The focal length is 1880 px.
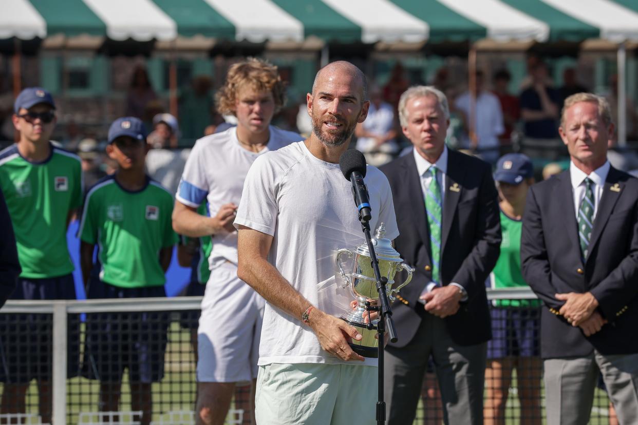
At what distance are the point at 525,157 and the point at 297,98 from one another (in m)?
23.7

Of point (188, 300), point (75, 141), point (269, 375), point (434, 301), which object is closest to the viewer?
point (269, 375)

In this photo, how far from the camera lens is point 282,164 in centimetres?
835

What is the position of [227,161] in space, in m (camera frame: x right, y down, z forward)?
(-0.57, -0.32, 11.83)

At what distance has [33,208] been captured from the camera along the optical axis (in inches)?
575

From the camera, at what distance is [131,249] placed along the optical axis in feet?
47.2

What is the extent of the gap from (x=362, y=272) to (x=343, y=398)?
0.59 m

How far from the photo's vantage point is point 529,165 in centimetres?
1460

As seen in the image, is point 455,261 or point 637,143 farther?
point 637,143

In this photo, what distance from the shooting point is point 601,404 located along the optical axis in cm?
1702

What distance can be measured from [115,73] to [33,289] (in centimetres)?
3575

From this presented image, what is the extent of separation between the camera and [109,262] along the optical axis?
14430 millimetres

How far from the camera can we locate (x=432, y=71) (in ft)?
152

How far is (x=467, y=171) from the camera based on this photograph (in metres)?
11.8

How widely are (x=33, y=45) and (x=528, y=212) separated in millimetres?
17202

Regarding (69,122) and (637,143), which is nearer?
(637,143)

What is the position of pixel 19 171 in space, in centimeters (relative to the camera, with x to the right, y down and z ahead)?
(-233, -32, 1462)

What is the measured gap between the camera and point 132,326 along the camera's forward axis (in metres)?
13.4

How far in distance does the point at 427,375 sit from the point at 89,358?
2.60m

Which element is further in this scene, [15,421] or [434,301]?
[15,421]

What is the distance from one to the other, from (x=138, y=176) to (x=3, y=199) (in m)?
5.69

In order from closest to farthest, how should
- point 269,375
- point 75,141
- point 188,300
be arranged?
point 269,375 → point 188,300 → point 75,141

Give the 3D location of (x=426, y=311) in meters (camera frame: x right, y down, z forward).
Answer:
(0.65, 0.60, 11.38)
